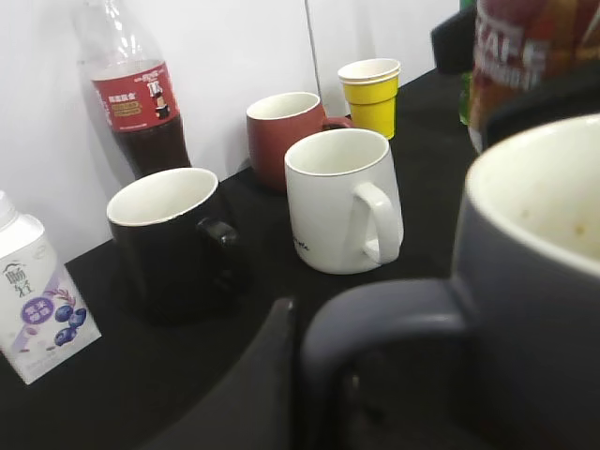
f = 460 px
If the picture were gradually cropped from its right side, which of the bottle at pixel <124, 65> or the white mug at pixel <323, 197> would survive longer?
the bottle

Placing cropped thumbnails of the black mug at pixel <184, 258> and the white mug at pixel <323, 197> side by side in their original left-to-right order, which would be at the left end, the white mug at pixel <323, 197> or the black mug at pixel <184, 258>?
the black mug

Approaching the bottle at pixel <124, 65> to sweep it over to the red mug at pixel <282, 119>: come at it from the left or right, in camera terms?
left

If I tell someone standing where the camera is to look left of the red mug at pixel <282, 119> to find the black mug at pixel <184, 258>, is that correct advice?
yes

